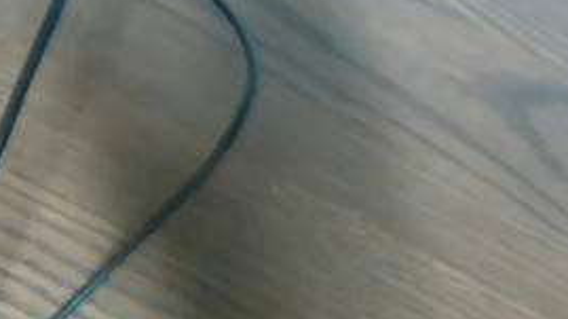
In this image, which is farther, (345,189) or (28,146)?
(345,189)

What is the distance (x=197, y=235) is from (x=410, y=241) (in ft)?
0.372

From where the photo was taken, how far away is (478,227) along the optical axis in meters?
0.379

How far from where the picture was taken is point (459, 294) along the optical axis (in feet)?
1.188

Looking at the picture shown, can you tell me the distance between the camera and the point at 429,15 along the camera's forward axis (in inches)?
16.49

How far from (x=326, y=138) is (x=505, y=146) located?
108mm

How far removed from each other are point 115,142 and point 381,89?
0.150m

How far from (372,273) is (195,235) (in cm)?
9.3

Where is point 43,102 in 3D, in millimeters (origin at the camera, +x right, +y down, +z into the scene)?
(-119, -28, 336)

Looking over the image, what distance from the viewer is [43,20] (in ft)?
1.152

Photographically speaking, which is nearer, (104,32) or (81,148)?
(81,148)

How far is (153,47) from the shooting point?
1.192 feet

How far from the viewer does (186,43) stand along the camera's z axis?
369mm

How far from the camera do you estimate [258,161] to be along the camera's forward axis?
35.7cm

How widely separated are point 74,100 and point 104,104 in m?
0.015

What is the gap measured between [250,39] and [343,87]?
5.7cm

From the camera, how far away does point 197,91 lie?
0.361 meters

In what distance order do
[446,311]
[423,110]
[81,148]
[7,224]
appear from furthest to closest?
1. [423,110]
2. [446,311]
3. [81,148]
4. [7,224]

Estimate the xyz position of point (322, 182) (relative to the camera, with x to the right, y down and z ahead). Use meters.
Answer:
(0.019, 0.013, 0.362)

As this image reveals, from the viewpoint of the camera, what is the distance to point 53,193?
1.055 ft

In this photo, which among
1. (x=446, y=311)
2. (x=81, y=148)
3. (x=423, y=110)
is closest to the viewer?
(x=81, y=148)

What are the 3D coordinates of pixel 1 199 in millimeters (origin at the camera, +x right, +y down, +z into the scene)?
(-133, 19, 314)

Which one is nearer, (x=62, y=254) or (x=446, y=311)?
(x=62, y=254)
